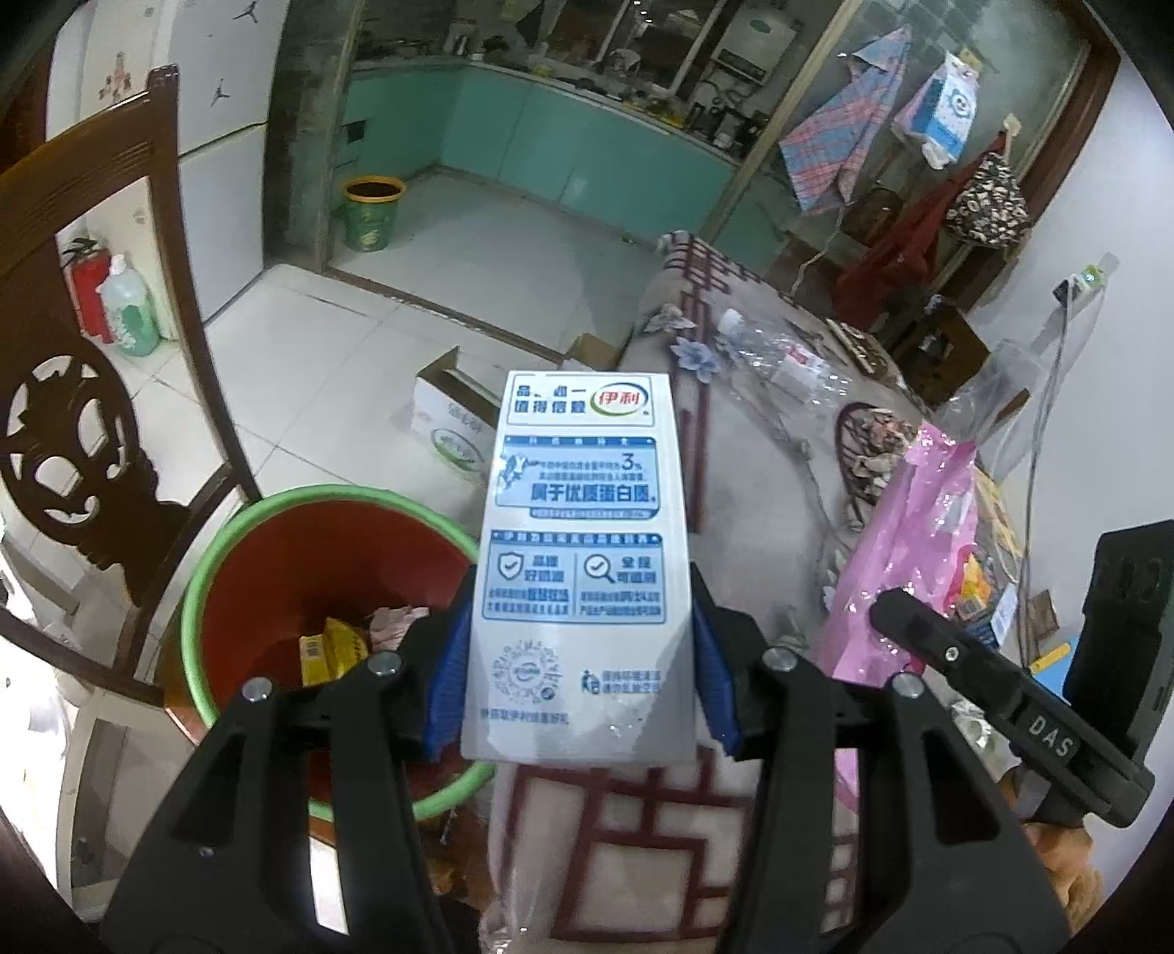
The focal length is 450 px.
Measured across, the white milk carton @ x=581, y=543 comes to 5.1 centimeters.
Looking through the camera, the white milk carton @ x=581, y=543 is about 10.8 centimeters away.
